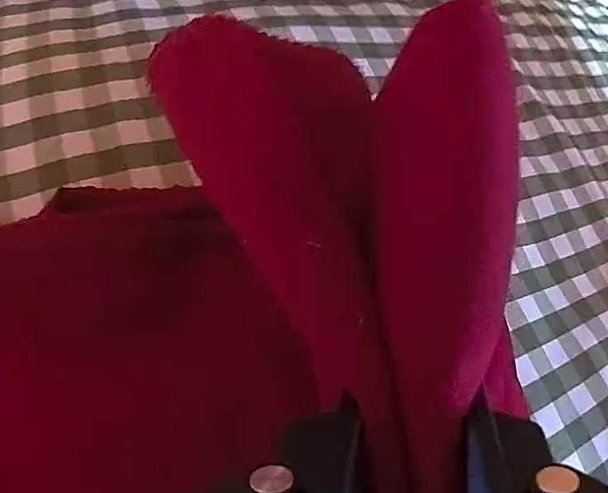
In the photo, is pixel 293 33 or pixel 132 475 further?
pixel 293 33

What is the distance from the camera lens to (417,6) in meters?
0.391

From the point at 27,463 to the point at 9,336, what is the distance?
0.047 meters

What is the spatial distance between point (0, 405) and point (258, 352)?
102mm

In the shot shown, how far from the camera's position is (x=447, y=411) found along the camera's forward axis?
0.102 metres

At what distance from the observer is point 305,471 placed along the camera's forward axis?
0.084m

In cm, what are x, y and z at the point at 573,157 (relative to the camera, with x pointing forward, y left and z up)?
(35.5, -18.9, 6.4)

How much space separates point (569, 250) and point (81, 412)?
278 mm

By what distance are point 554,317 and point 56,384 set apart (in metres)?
0.245

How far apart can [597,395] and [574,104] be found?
0.251 m

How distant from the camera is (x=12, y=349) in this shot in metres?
0.185

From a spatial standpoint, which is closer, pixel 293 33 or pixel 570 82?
pixel 293 33

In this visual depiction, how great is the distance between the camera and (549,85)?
39.7cm

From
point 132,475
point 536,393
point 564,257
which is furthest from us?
point 564,257

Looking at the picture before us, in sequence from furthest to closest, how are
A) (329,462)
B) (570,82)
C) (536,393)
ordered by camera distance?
(570,82), (536,393), (329,462)

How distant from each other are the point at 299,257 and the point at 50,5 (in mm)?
293

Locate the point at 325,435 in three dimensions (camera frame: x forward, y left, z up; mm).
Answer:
(93, -3, -33)

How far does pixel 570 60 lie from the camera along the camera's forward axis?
431mm

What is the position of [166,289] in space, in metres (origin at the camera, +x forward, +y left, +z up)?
(0.212, 0.054, -0.017)

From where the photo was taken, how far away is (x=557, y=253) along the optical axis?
302 mm

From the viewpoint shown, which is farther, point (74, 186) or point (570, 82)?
point (570, 82)

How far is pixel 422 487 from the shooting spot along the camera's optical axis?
10.0 cm

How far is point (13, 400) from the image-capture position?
17.7 cm
